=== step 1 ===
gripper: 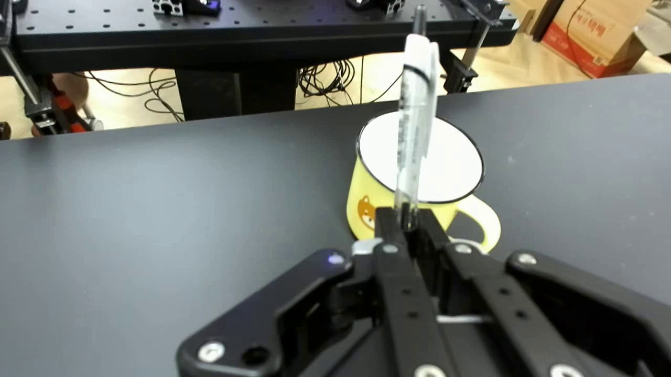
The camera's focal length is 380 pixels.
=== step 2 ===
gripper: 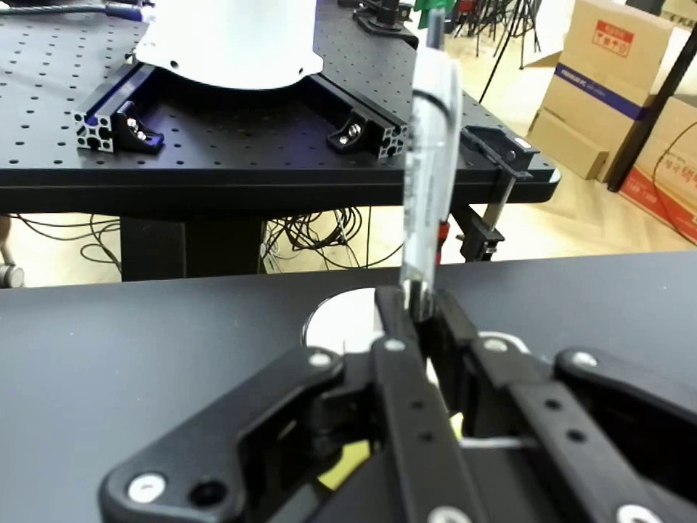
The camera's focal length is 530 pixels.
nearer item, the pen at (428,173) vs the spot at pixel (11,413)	The pen at (428,173).
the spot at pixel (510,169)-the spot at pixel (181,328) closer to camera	The spot at pixel (181,328).
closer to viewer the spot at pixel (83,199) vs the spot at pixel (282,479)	The spot at pixel (282,479).
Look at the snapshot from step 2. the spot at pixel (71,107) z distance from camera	0.47 meters.
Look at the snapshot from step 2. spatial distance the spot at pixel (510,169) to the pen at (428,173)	0.38 meters.
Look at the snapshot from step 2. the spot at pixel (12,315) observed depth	0.36 meters.
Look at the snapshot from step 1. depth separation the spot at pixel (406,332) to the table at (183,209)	0.24 meters.
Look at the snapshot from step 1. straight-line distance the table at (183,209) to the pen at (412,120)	0.24 meters.
